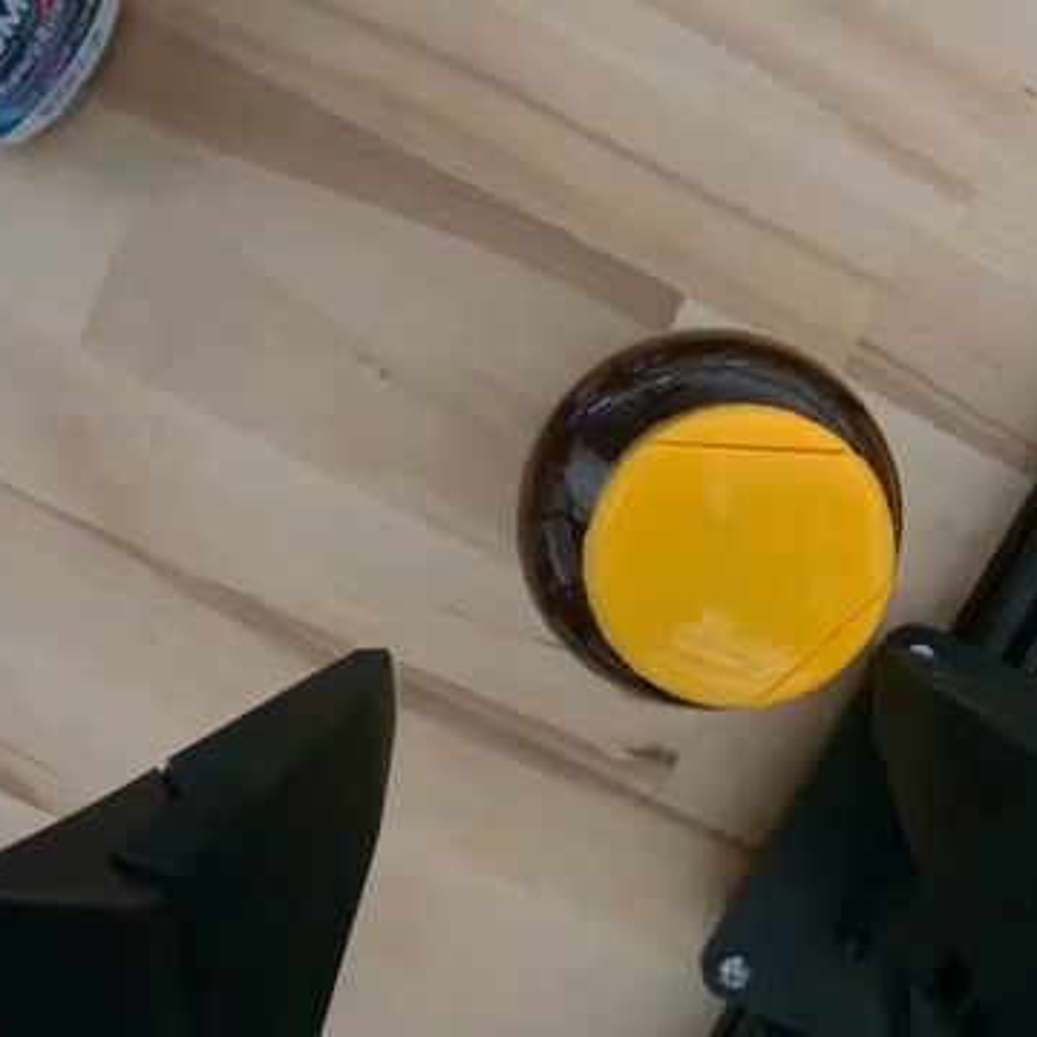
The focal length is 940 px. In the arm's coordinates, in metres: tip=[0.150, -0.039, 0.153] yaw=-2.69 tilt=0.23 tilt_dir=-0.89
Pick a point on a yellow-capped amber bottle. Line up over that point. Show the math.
Yellow-capped amber bottle: at (715, 534)
Where the gripper would land: (638, 611)
Gap right in the picture ≈ 0.011 m
Gap up in the picture ≈ 0.011 m
Picture right, in the arm's axes = (cos(yaw), sin(yaw)) = (cos(-2.69), sin(-2.69)) = (-0.900, -0.436)
Picture up, in the arm's axes = (-sin(yaw), cos(yaw)) = (0.436, -0.900)
Move = gap right · picture right + gap up · picture up = 0.011 · (-0.900, -0.436) + 0.011 · (0.436, -0.900) = (-0.005, -0.015) m
New position = tip + move = (0.150, -0.039) + (-0.005, -0.015) = (0.145, -0.054) m
Distance to move = √((-0.005)² + (-0.015)²) = 0.016 m
Already lined up (within 0.02 m)? 0.016 < 0.02, so yes
